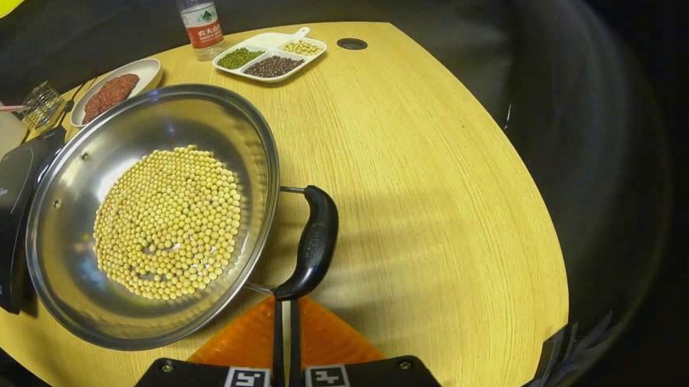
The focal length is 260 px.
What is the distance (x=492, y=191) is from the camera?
0.254 meters

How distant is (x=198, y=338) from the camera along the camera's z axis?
153 mm

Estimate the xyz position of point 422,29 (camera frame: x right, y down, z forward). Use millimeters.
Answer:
(223, -441, 492)

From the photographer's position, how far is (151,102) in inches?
8.07

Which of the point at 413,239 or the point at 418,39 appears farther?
the point at 418,39

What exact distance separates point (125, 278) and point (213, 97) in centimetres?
21.5

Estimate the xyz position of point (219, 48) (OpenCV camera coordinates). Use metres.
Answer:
(-0.208, -0.308, 0.360)

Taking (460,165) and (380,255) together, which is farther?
(460,165)

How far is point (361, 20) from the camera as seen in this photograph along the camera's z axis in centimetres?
46.9

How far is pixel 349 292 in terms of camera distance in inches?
7.56

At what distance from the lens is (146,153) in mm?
224

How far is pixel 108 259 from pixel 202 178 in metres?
0.140

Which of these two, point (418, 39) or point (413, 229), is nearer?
point (413, 229)

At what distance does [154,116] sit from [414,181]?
0.951 feet

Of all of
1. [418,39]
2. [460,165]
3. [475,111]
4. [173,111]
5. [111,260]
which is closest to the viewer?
[111,260]

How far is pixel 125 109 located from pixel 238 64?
20.7cm

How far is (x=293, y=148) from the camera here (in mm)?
265

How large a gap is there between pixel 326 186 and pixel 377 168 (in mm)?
58

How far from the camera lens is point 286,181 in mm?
242

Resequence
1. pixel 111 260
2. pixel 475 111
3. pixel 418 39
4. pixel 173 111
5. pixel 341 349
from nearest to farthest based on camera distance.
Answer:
pixel 341 349
pixel 111 260
pixel 173 111
pixel 475 111
pixel 418 39

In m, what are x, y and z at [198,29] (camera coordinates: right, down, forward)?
(-0.222, -0.325, 0.300)

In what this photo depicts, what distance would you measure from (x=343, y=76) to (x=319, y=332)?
35.6 cm

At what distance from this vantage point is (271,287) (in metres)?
0.186
